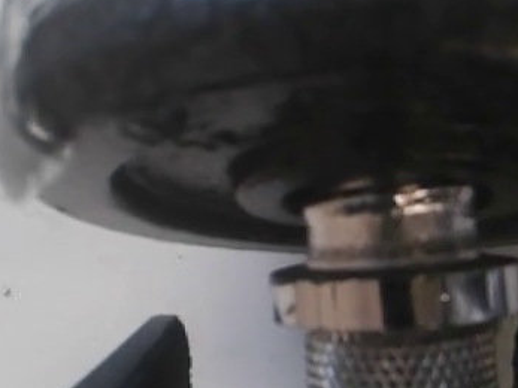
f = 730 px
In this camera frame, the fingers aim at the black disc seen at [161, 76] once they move up.
